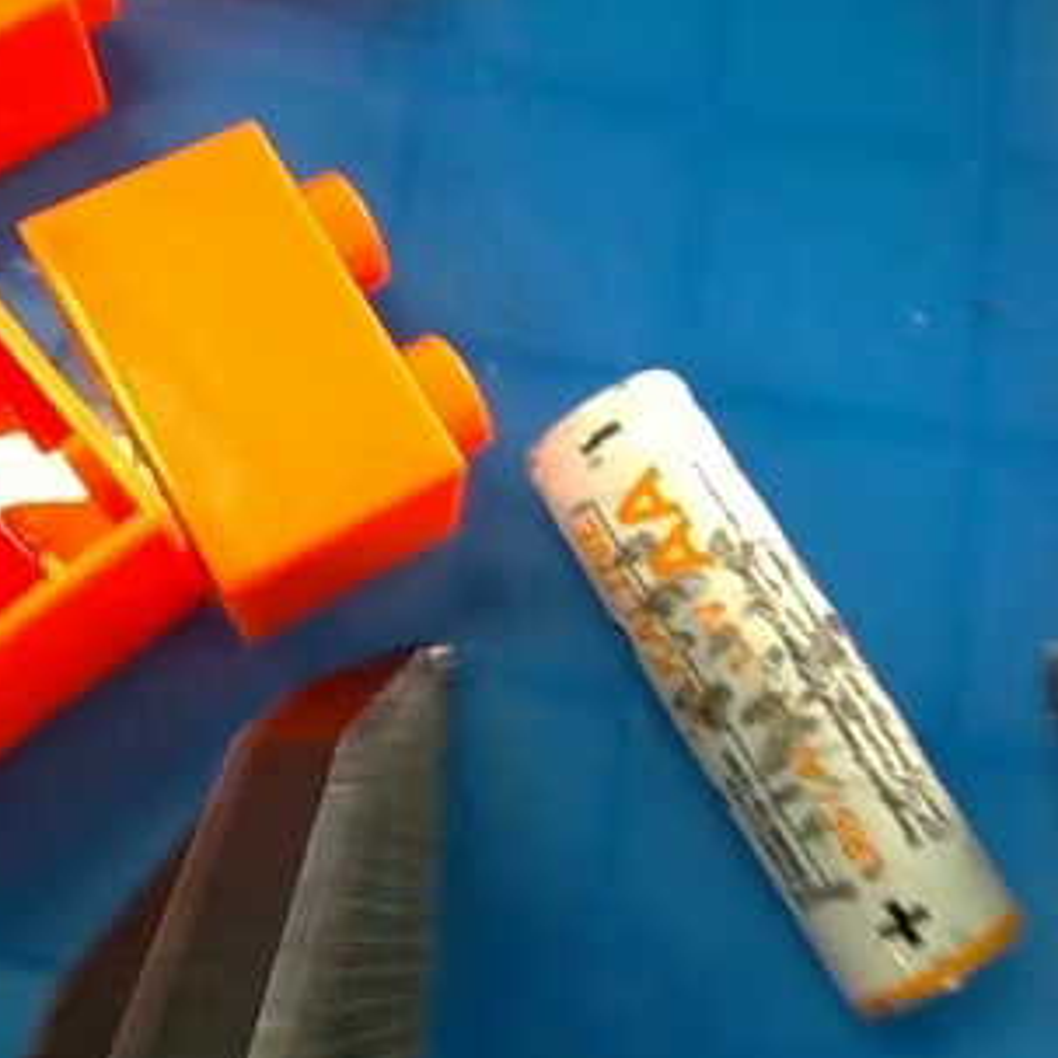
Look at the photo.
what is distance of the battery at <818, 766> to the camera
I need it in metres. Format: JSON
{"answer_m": 0.099}
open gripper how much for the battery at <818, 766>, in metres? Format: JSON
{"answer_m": 0.014}
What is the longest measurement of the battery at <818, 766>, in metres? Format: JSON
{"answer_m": 0.050}
